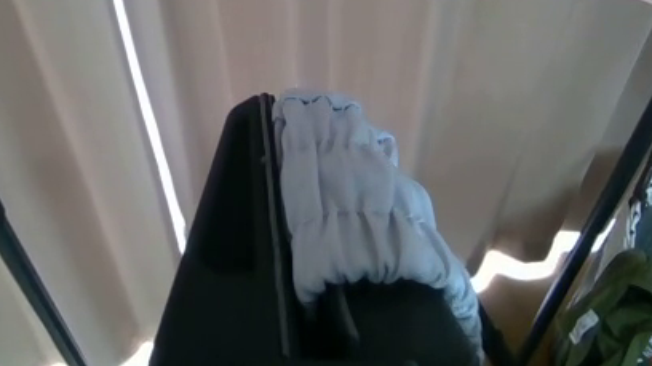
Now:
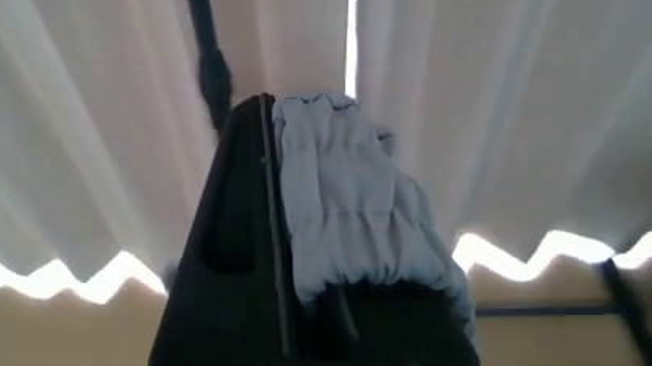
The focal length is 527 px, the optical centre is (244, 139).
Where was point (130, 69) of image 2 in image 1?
out of view
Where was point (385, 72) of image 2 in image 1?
[194, 139]
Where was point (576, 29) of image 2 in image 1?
[364, 74]
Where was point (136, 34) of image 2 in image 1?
out of view
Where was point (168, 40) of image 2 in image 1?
out of view
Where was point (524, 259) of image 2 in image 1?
hidden
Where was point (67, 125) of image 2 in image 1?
out of view
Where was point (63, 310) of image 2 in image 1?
out of view
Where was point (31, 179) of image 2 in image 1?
out of view
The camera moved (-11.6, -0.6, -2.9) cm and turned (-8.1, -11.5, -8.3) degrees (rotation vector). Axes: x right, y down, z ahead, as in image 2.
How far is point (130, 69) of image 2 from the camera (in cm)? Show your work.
Match in image 1: out of view, so can't triangulate
Estimated depth ≈ 78.0 cm
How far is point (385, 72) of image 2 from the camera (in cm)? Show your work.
Match in image 1: (194, 139)
Lens distortion: small
Corrected for the turn = (194, 139) rotated by (8.1, 11.5, 8.3) degrees = (306, 64)
Shift in x = 306 − 385 = -79 px
Pixels from centre = 306 − 244 = 62 px
Depth = (focal length × move right − pixels from centre × move ahead) ÷ shift = (527 × (-11.6) − 62 × (-2.9)) ÷ (-79) = (-6113.2 − (-179.8)) ÷ (-79) = -5933.4 ÷ (-79) = 75.1 cm
